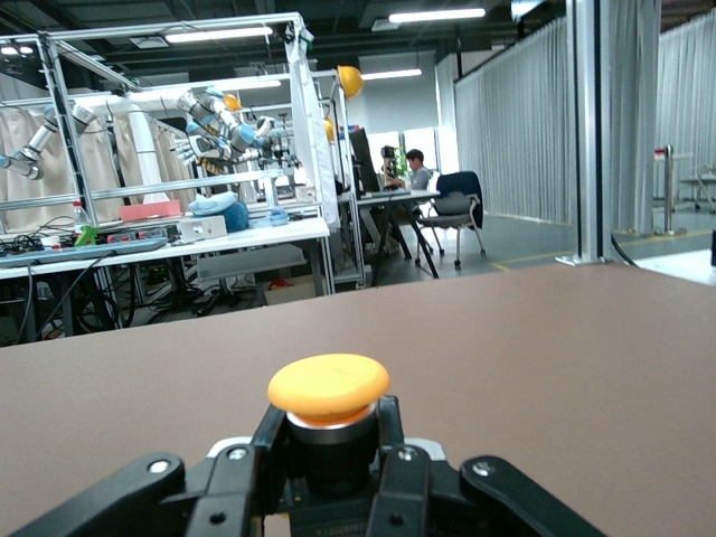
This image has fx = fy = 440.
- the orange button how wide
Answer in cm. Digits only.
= 3.4
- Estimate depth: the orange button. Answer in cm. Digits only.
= 11.9
